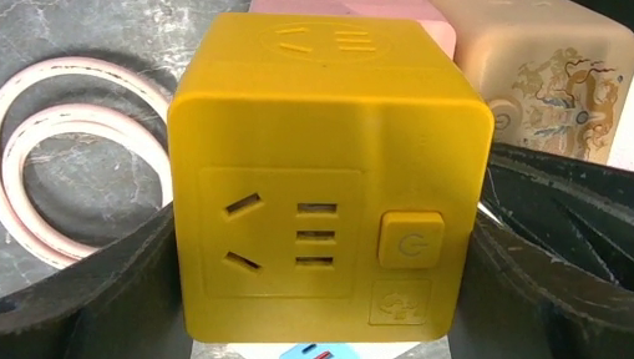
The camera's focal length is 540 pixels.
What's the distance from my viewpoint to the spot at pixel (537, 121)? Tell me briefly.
Roughly 0.17 m from the viewpoint.
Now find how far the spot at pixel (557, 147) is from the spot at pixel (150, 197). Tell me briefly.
Somewhere around 0.19 m.
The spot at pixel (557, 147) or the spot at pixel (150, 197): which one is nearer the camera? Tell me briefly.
The spot at pixel (557, 147) is closer.
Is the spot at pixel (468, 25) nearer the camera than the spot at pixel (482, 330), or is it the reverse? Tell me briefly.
The spot at pixel (482, 330), it seems.
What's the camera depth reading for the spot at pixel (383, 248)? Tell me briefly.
Roughly 0.11 m from the viewpoint.
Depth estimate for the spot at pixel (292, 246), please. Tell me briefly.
I'd estimate 0.11 m.
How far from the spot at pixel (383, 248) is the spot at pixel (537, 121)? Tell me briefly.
My estimate is 0.09 m.
